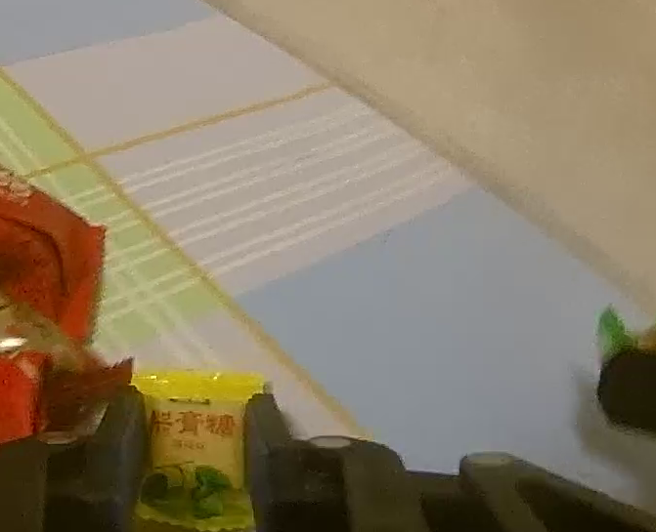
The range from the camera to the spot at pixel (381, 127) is 292 mm.
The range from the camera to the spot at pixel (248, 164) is 255 mm.
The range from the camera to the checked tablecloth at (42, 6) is 309 mm.
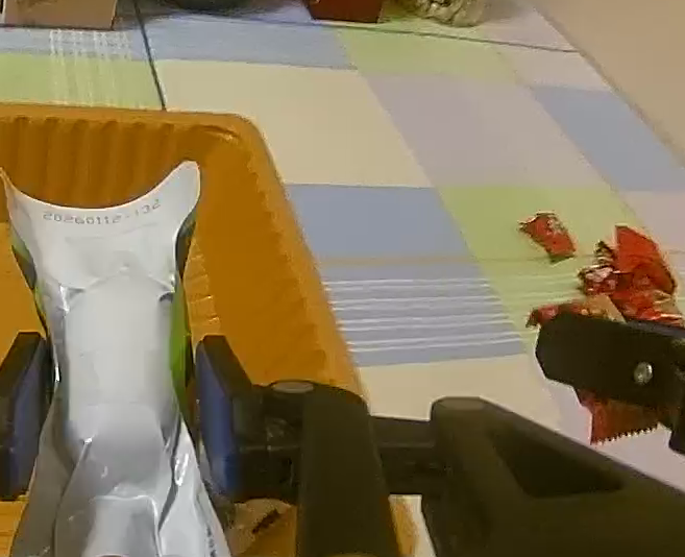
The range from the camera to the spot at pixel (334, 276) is 455 mm.
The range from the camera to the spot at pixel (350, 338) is 426 mm.
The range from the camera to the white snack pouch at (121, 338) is 146 mm.
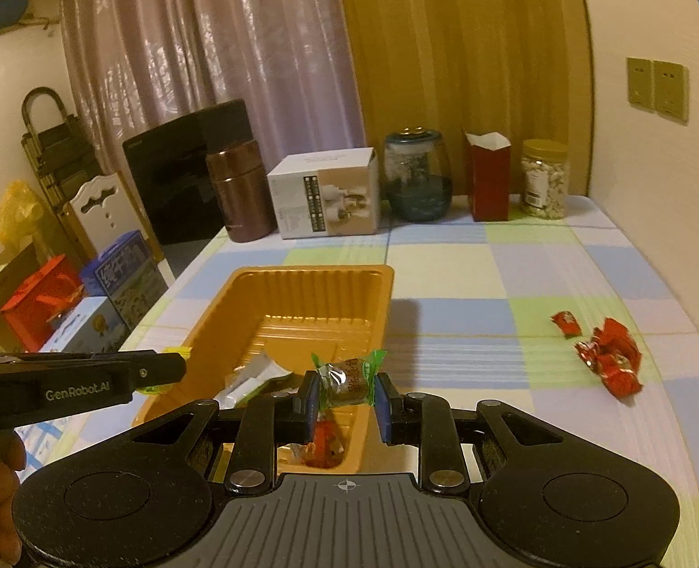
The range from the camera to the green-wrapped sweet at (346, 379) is 134 mm.
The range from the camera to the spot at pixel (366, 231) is 616 mm.
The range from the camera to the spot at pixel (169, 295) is 551 mm.
